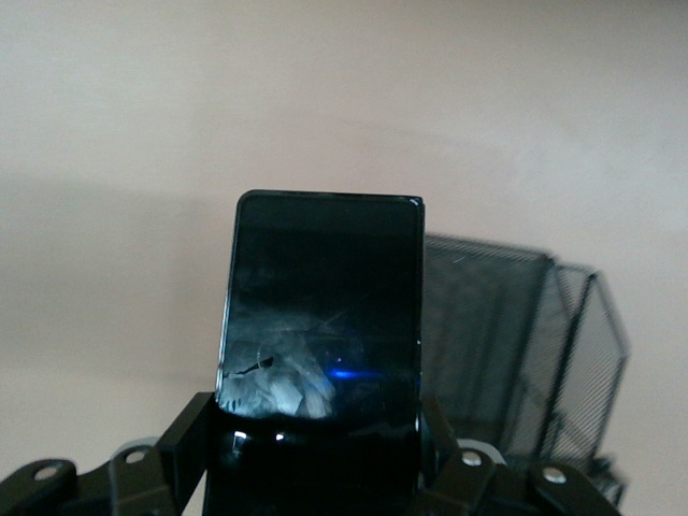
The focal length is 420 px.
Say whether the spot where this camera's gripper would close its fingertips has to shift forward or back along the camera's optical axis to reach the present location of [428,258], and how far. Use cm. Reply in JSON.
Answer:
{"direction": "forward", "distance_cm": 23.6}

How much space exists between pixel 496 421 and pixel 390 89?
0.357 meters

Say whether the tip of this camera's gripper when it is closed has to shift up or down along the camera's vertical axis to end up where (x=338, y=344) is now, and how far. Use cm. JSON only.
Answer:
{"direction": "up", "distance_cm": 3.1}

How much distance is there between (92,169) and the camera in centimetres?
34.8

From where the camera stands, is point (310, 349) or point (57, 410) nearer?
point (310, 349)

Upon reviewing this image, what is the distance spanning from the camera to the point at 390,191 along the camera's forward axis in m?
0.382

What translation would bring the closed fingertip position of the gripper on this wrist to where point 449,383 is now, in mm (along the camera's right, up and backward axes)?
(118, -69, -268)

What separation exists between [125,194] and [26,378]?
199mm

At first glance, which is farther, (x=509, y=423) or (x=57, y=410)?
(x=509, y=423)

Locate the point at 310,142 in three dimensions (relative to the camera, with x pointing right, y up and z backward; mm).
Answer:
(-32, 103, -364)

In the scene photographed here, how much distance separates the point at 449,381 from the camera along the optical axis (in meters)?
0.431

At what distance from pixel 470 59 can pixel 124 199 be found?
325 millimetres

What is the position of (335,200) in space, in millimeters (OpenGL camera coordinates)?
(-4, 22, -153)

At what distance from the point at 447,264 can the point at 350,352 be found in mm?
278

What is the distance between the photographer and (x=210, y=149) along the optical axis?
355mm

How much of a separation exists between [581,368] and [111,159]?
16.93 inches

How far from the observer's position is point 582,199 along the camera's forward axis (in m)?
0.405

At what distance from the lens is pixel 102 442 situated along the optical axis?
403mm

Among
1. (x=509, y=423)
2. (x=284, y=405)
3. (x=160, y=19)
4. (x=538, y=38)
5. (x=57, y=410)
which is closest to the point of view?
(x=284, y=405)

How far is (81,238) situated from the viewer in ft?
1.178

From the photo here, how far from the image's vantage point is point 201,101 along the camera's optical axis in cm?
34.6

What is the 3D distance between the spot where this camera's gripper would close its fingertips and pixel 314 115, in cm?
27.0

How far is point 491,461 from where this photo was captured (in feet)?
0.356

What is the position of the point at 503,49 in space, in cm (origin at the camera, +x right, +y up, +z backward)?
(13.9, 18.6, -36.5)

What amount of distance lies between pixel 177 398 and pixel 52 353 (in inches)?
4.70

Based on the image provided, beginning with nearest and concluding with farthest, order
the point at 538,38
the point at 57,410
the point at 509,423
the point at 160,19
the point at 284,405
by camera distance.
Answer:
the point at 284,405
the point at 160,19
the point at 538,38
the point at 57,410
the point at 509,423

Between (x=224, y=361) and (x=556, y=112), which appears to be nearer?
(x=224, y=361)
